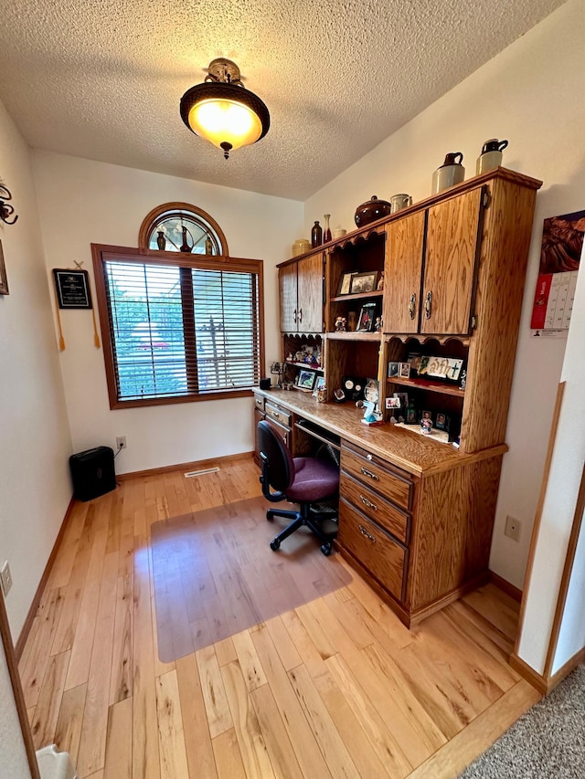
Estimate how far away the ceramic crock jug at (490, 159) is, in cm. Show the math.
Endpoints: (507, 140), (476, 175)
True span ~ 21.6 cm
Apparent span = sqrt((507 - 476)**2 + (175 - 140)**2) = 47 px
Focal length ~ 310 px
Distance from the camera = focal length * true span / apparent span = 310 * 21.6 / 47 = 142.5 cm
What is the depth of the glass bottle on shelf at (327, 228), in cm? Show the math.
Endpoints: (327, 214), (327, 242)
True span ~ 24.9 cm
Apparent span = 242 - 214 = 28 px
Distance from the camera = focal length * true span / apparent span = 310 * 24.9 / 28 = 275.7 cm
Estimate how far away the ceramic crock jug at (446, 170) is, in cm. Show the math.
Endpoints: (448, 153), (448, 189)
True span ~ 18.5 cm
Apparent span = 189 - 153 = 36 px
Distance from the camera = focal length * true span / apparent span = 310 * 18.5 / 36 = 159.3 cm
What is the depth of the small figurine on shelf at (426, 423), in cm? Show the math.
Endpoints: (426, 410), (426, 435)
True span ~ 14.7 cm
Apparent span = 435 - 410 = 25 px
Distance from the camera = focal length * true span / apparent span = 310 * 14.7 / 25 = 182.3 cm
